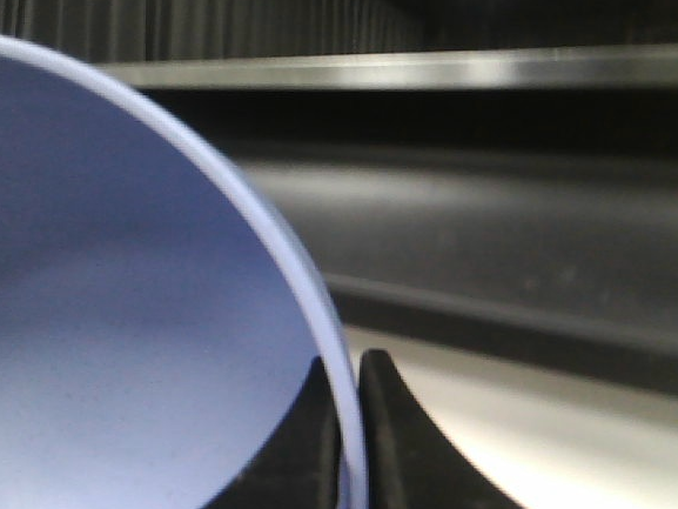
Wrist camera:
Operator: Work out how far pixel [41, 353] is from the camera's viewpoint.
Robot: 15.2 cm.
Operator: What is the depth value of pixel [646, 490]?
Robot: 30.1 cm.
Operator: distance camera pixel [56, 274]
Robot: 15.0 cm.
